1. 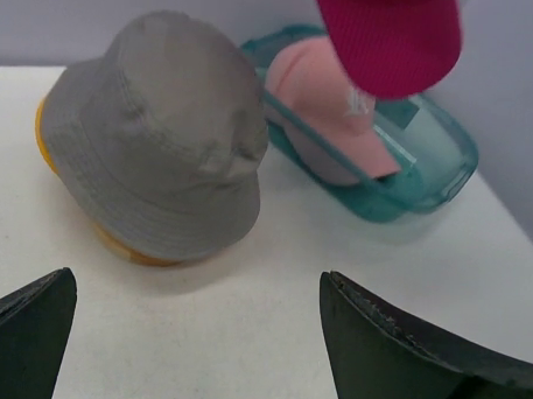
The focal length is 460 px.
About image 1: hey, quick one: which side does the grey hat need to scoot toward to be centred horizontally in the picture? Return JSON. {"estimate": "right"}
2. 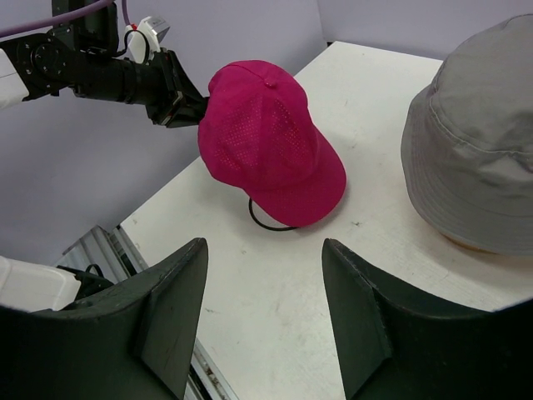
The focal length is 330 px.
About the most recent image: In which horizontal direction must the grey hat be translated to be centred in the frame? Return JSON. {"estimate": "left"}
